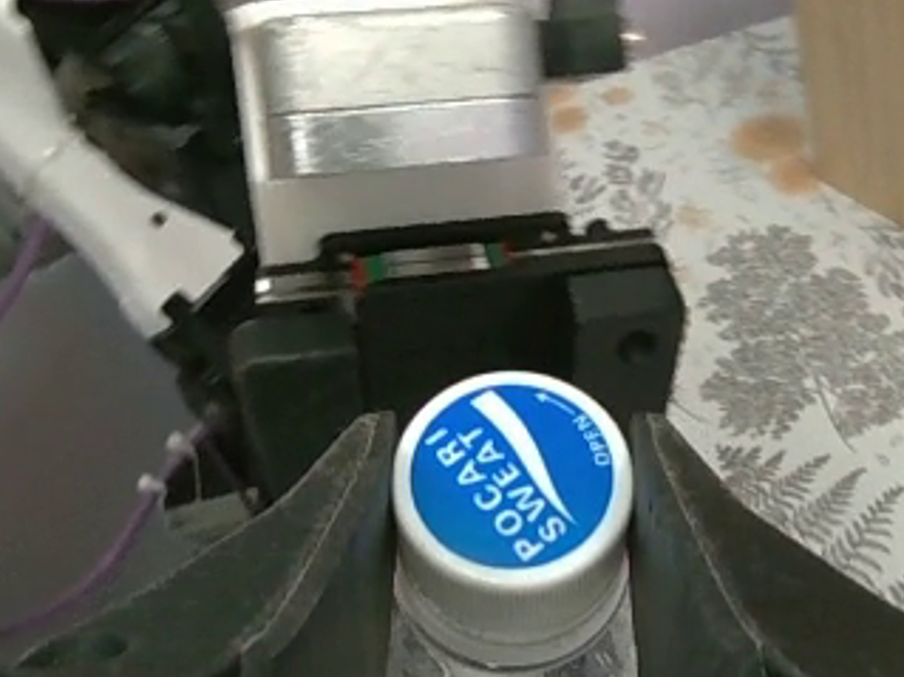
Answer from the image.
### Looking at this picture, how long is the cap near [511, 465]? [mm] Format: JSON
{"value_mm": 32}

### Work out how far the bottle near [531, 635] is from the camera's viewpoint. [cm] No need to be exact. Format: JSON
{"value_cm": 12}

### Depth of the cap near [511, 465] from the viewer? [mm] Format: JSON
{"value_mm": 119}

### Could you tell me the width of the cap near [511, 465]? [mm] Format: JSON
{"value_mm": 21}

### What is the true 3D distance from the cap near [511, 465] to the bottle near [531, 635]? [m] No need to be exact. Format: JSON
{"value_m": 0.02}

